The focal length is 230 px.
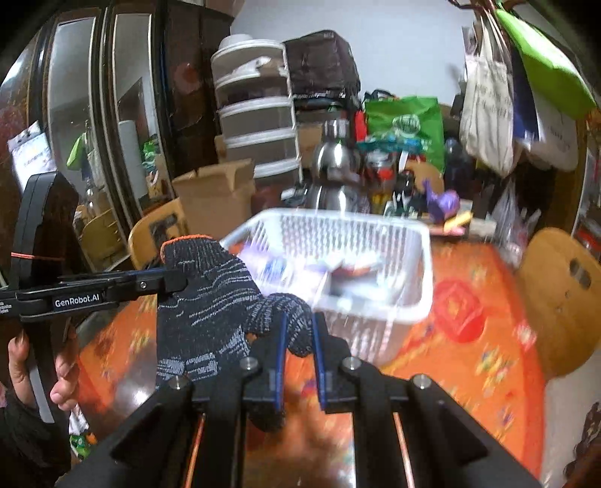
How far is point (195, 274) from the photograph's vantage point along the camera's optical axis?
0.18 meters

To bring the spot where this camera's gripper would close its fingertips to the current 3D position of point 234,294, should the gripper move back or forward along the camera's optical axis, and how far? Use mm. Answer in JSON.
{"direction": "forward", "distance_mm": 48}

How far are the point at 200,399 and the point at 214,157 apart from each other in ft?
4.43

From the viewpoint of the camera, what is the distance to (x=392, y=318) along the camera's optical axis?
0.629 ft

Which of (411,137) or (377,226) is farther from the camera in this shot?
(411,137)

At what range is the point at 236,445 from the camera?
4.4 cm

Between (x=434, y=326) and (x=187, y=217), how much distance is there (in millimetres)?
674

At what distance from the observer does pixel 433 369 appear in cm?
24.7

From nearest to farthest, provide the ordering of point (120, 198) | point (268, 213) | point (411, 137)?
point (268, 213) < point (120, 198) < point (411, 137)

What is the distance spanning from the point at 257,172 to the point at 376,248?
42.4 cm

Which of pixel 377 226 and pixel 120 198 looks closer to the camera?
pixel 377 226

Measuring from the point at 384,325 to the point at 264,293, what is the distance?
13.0 cm

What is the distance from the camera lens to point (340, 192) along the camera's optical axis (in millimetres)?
467

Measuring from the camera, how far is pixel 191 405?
60 millimetres

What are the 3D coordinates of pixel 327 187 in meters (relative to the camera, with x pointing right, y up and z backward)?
(0.065, 0.152, -0.476)

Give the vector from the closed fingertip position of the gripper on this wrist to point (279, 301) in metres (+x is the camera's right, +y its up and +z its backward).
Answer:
(-0.012, 0.010, -0.011)

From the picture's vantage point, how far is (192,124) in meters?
1.08

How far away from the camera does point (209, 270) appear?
0.621 feet

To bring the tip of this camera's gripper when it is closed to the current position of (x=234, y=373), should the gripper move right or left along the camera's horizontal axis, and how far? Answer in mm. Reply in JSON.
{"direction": "left", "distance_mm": 24}

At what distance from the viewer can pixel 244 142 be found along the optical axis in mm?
590

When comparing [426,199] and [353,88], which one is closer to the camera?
[426,199]

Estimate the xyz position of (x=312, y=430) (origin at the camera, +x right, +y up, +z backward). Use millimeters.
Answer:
(18, -200, -212)

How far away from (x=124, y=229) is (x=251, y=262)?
0.85 metres

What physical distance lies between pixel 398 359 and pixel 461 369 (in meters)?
0.10

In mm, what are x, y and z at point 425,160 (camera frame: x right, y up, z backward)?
(582, 443, -869)

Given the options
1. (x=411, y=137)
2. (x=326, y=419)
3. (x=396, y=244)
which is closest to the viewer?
(x=326, y=419)

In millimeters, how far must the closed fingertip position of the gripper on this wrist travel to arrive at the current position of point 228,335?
60
